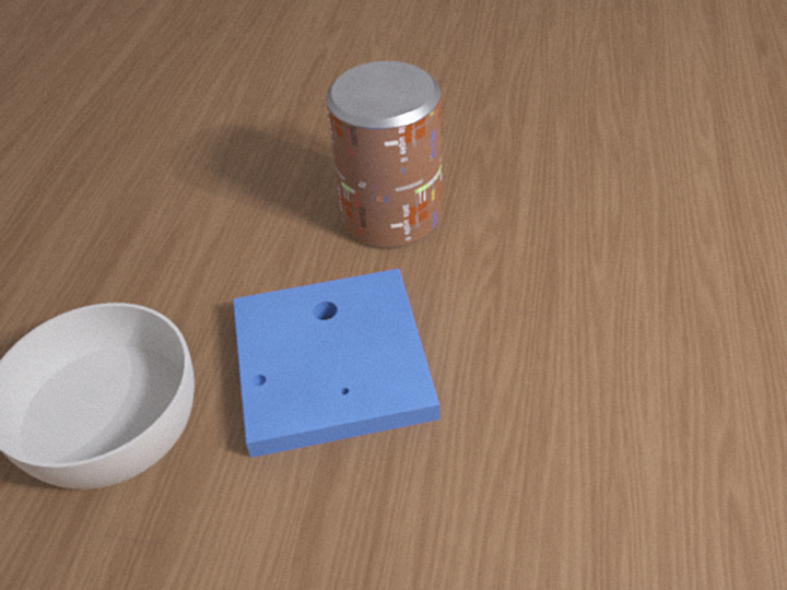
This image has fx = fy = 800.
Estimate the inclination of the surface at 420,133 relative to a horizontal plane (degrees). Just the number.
90
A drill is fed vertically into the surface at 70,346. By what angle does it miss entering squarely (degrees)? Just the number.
75
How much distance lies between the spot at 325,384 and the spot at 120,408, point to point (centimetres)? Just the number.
12.7
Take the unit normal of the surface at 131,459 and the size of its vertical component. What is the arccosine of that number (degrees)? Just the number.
84
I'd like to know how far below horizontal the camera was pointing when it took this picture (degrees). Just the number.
47
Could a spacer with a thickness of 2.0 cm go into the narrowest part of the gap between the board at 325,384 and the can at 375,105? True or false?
True
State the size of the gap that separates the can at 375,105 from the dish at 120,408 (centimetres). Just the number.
14.7
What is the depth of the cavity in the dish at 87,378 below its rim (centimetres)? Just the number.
3.4
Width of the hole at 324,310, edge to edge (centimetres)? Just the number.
1.6
